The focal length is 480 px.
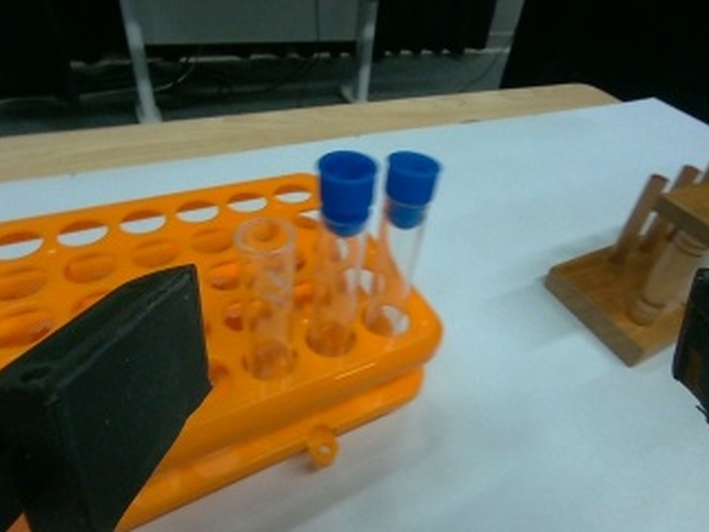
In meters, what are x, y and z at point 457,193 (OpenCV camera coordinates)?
(0.075, -0.052, 0.345)

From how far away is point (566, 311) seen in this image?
264mm

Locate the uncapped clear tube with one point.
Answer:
(266, 293)

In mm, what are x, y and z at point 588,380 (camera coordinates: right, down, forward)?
(116, 57, 229)

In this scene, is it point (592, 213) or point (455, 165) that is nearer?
point (592, 213)

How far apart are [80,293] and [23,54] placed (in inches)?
62.45

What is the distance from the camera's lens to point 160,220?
8.83 inches

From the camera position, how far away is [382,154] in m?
0.375

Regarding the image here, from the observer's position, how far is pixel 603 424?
0.211 meters

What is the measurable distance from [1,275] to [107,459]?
0.505ft

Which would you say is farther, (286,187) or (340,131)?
(340,131)

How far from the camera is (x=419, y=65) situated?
2296 mm

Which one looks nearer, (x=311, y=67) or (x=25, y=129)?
(x=25, y=129)

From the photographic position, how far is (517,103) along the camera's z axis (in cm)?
54.0

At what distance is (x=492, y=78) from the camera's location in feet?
7.480

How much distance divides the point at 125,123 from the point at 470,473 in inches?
68.07

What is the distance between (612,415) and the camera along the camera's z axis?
215 millimetres

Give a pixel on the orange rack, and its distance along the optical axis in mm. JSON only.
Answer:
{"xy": [91, 275], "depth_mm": 190}

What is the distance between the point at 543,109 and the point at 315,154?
31.2cm
